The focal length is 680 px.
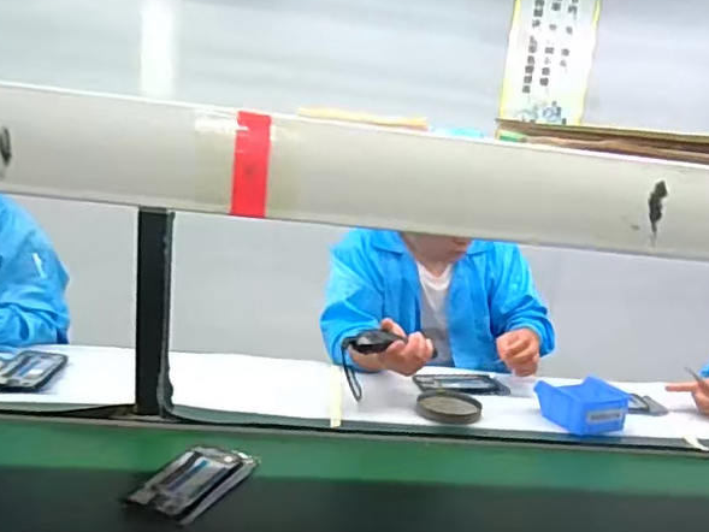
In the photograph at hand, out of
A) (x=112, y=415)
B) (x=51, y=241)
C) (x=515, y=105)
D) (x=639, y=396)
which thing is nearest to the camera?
(x=112, y=415)

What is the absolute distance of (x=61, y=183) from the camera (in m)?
0.340

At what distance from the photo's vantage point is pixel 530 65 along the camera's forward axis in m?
2.429

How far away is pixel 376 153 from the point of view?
341 millimetres

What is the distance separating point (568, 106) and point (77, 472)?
7.079 feet

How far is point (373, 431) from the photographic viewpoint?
1086mm

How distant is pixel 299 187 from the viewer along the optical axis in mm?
336

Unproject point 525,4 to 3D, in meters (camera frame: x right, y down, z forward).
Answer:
(0.601, -0.900, 2.364)

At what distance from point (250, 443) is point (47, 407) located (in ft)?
1.071

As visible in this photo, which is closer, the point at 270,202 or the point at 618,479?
the point at 270,202

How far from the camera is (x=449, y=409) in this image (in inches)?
45.06

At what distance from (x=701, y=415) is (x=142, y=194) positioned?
1.245 metres

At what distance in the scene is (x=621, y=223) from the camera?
0.349 meters

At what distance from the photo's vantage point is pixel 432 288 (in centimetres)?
147.5

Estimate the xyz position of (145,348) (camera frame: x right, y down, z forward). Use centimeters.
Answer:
(-30.1, 12.3, 101.8)

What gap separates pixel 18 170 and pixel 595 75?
2482 millimetres

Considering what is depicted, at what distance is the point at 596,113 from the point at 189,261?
1591 mm

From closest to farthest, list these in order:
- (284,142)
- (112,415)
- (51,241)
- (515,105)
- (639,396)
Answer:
(284,142), (112,415), (639,396), (51,241), (515,105)

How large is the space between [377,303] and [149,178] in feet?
3.706

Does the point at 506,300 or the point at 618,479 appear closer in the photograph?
the point at 618,479

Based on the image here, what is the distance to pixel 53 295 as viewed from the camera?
1.354 metres

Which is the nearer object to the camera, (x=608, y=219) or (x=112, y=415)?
(x=608, y=219)

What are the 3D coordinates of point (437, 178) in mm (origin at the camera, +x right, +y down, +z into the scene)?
(44, -44, 347)
